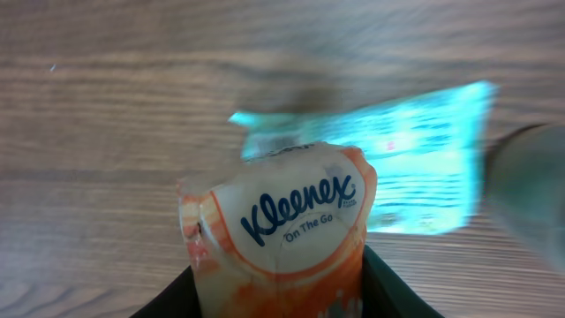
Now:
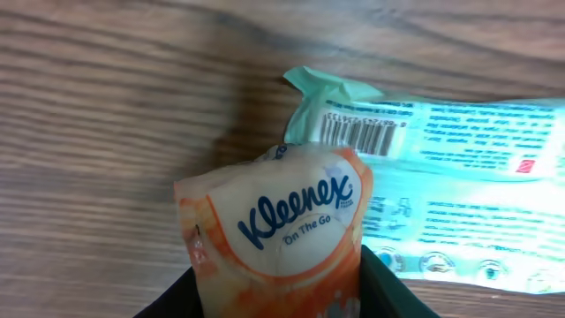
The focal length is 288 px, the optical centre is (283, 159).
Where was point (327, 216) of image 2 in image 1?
moved
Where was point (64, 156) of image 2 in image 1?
[142, 161]
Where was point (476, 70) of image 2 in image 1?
[401, 75]
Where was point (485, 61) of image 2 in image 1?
[407, 68]
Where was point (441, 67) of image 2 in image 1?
[375, 76]
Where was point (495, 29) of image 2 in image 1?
[409, 46]
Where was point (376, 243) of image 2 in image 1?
hidden
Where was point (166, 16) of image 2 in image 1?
[194, 68]
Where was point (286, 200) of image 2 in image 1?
moved
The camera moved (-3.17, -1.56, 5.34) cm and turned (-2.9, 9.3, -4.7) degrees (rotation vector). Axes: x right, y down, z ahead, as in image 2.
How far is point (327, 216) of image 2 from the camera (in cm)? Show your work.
Match in image 1: it moved, so can't triangulate
Depth ≈ 6.8 cm
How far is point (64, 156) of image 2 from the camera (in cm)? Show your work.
Match in image 1: (142, 161)
Lens distortion: small
With the camera's turn undone = (142, 161) rotated by (2.9, -9.3, 4.7) degrees = (79, 131)
Parallax in y = 131 - 156 = -25 px
Pixels from centre = 131 - 159 = -28 px
Depth = (focal length × move down - pixels from centre × move ahead) / parallax = (288 × (-1.56) - (-28) × 5.34) / (-25) = (-449.28 - (-149.52)) / (-25) = -299.76 / (-25) = 12.0 cm
